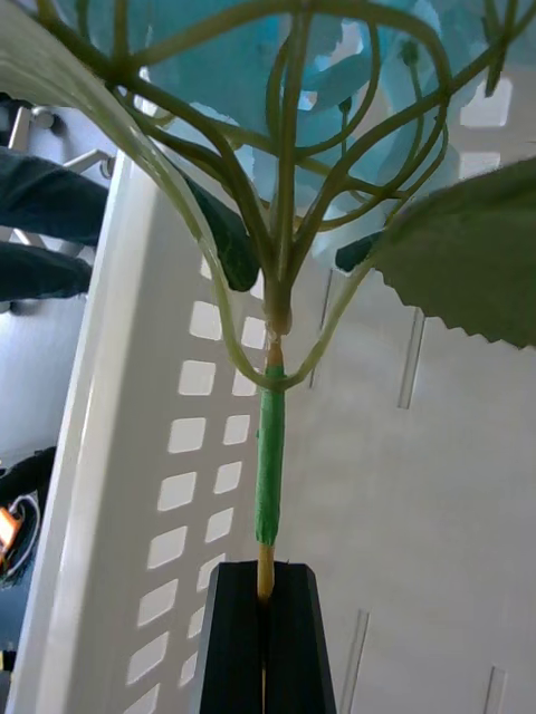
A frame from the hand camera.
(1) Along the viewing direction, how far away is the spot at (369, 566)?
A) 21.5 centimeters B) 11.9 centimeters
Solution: A)
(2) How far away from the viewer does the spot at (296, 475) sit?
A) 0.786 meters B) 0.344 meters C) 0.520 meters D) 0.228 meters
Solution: D)
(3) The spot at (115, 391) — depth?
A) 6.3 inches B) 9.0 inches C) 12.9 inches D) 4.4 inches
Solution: A)
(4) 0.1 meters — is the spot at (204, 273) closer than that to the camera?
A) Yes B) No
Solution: B)
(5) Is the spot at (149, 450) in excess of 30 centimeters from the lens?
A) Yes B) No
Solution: B)
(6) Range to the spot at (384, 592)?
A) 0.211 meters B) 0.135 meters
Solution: A)
